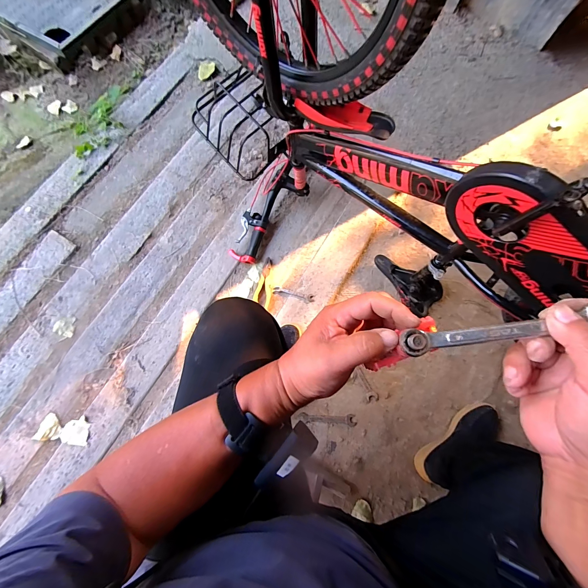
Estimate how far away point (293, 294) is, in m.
0.855
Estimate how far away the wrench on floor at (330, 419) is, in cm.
78.6
